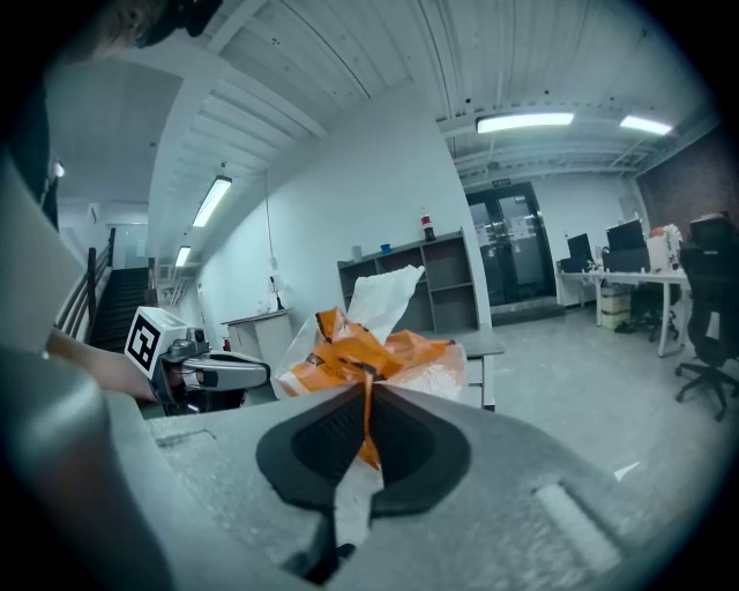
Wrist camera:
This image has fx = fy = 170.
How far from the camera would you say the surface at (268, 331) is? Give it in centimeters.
127.7 cm
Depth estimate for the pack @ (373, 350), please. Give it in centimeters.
11.1 cm
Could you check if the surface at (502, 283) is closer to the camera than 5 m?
Yes
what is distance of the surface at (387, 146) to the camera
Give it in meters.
1.134 m
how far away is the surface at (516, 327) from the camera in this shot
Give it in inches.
102.9 in
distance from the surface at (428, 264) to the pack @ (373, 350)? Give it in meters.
1.113 m
